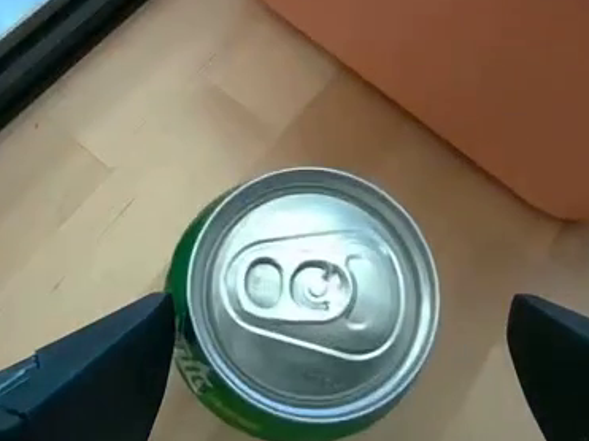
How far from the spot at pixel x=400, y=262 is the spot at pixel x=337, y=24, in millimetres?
162mm
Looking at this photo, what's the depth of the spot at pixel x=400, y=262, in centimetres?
12.0cm
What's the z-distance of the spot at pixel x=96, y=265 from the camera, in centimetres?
22.0cm
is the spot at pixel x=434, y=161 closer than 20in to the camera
yep
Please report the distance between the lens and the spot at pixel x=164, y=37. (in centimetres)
26.0cm
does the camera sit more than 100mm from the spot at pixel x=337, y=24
yep
